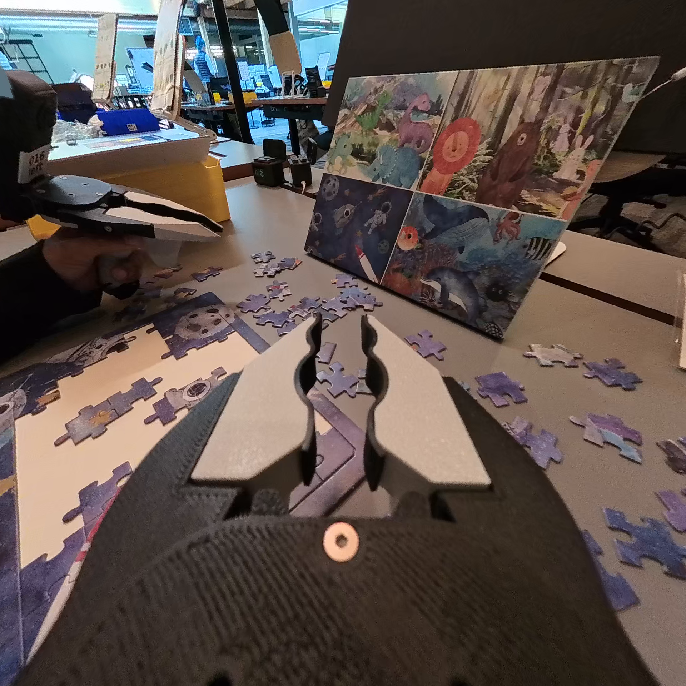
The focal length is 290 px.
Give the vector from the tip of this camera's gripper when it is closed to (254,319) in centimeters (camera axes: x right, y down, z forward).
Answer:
(-10.1, -1.3, 17.7)

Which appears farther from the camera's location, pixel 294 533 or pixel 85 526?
pixel 85 526

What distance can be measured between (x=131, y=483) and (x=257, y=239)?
1.595ft

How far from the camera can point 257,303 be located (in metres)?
0.348

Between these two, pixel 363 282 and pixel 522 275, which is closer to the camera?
pixel 522 275

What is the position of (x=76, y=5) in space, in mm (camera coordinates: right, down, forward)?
(-4036, -5108, 4361)

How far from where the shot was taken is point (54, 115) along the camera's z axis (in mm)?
254

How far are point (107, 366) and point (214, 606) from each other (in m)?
0.320

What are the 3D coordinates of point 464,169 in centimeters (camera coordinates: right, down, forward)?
(12.1, -17.3, 28.7)

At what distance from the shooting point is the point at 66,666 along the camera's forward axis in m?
0.039

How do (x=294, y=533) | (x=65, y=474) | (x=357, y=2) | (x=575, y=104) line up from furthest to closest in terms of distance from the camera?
(x=357, y=2) > (x=575, y=104) > (x=65, y=474) > (x=294, y=533)

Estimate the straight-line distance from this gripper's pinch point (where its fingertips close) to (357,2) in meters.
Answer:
0.469

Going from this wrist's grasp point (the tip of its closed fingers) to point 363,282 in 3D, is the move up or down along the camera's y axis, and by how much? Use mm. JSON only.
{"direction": "up", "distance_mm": 64}

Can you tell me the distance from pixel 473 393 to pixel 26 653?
0.980 feet

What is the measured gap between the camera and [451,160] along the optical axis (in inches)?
11.57

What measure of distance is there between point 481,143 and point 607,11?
11.4cm

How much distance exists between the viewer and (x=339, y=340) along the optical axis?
0.964 feet

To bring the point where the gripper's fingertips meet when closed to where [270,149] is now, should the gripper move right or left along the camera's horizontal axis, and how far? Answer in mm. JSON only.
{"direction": "left", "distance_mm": 182}

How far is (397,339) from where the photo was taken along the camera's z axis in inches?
4.43

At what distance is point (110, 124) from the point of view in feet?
4.974

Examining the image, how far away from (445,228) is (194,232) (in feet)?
0.881

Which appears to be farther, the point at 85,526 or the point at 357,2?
the point at 357,2

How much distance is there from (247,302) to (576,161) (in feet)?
1.121

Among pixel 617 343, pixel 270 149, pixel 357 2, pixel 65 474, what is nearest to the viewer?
pixel 65 474

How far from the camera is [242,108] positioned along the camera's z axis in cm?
142.6

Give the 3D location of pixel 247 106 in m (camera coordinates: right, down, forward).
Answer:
(-0.963, -2.395, 2.912)

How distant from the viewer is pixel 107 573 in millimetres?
49
